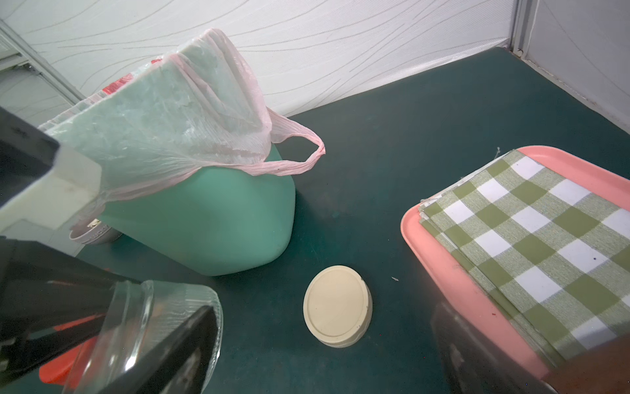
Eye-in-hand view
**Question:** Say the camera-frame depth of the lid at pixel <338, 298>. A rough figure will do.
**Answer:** Looks like 26 centimetres.

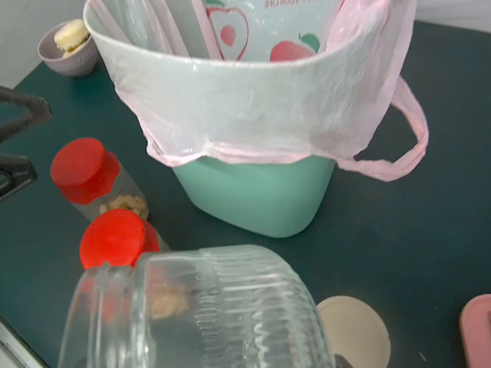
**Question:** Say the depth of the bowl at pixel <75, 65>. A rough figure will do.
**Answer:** Looks like 60 centimetres.

